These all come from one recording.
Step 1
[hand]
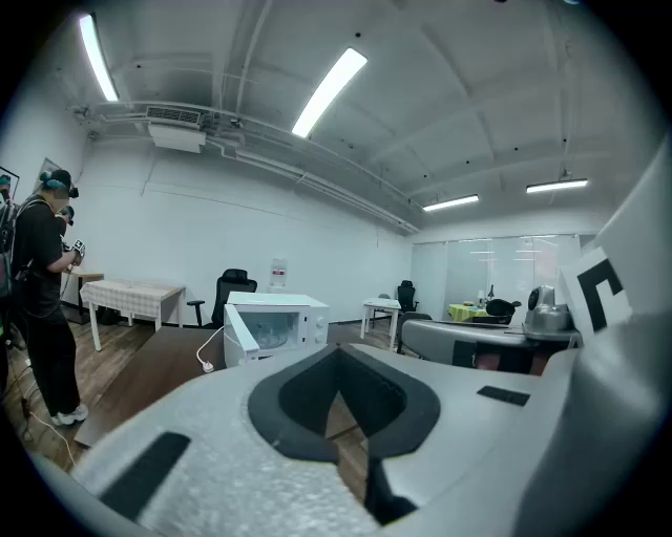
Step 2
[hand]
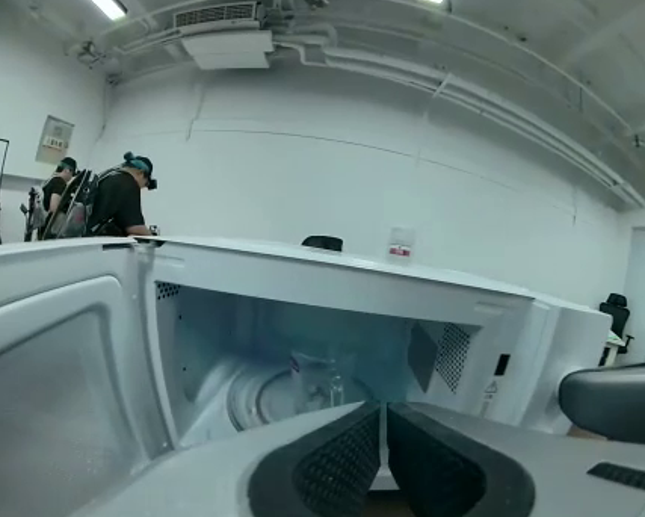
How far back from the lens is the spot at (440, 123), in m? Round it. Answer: 2.2
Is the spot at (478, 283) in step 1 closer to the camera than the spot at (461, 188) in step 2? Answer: no
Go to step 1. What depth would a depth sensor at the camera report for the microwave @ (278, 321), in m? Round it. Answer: 0.8
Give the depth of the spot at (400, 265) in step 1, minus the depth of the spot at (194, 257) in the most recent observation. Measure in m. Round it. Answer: 4.5
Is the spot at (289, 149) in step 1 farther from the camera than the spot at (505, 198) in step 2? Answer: yes
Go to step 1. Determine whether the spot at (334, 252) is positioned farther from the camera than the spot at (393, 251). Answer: no
